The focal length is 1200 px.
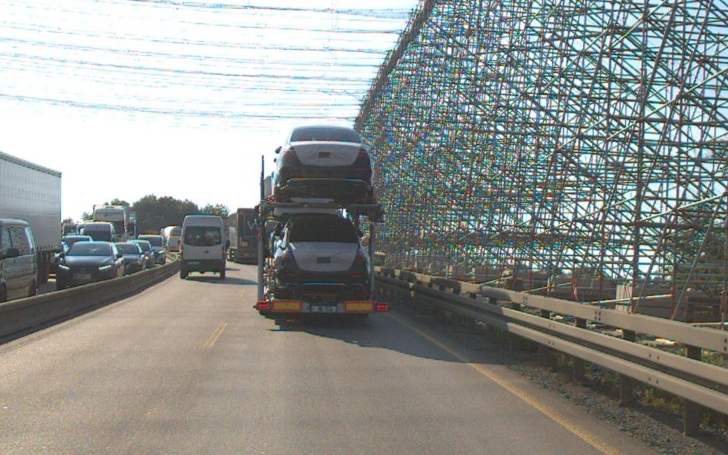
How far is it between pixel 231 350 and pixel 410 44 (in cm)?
6367

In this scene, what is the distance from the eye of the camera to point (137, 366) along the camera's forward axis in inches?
598

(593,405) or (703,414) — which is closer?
(703,414)

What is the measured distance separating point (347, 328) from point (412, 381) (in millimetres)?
9019

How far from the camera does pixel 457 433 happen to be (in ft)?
32.9

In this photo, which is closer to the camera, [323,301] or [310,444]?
[310,444]

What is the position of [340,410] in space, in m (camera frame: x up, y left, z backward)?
(-1.65, 0.23, -11.29)

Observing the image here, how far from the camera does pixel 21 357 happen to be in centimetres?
1601

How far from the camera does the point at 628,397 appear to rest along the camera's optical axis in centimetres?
1181

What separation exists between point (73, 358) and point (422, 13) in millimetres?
63740

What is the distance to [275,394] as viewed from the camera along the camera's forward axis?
40.8 ft

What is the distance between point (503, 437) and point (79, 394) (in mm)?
4702

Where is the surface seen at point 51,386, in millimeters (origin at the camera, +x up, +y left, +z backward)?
(-1609, 3319, -12715)

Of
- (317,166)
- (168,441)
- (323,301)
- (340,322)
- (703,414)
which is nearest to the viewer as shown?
(168,441)

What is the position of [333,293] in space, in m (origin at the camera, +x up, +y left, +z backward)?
(-1.25, 0.61, -23.92)

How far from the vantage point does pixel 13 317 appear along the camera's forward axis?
20.2m

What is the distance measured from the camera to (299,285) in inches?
883

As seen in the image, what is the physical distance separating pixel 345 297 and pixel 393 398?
13.9 m

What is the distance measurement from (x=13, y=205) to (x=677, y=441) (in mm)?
30462

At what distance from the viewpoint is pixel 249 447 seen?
9026mm

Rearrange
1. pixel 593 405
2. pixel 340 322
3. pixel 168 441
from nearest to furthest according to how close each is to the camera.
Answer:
pixel 168 441 < pixel 593 405 < pixel 340 322

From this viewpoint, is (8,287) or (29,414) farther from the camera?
(8,287)

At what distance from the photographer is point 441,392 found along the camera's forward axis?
12.7m
